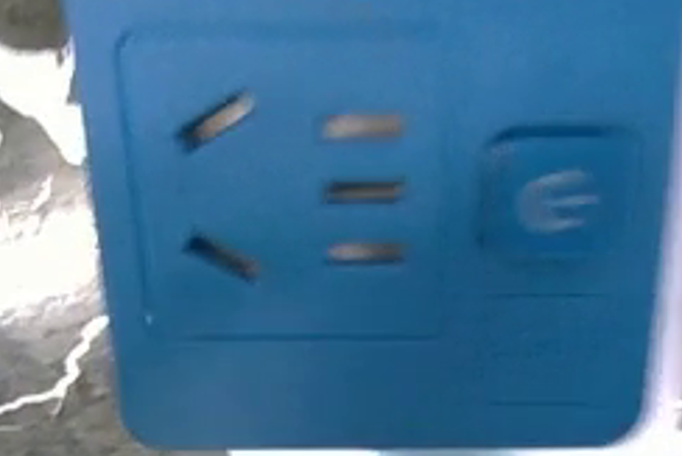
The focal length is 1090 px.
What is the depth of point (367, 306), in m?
0.112
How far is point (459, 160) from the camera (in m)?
0.105
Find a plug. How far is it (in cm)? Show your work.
Location: (378, 96)
Edge pixels: (90, 161), (672, 153)
Size in pixels = sqrt((672 - 90)^2 + (161 - 153)^2) = 582 px
Physical size ≈ 5.6 cm
Distance = focal length * physical size / size in pixels = 1090 * 5.6 / 582 = 10.5 cm
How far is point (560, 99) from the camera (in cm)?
10.2
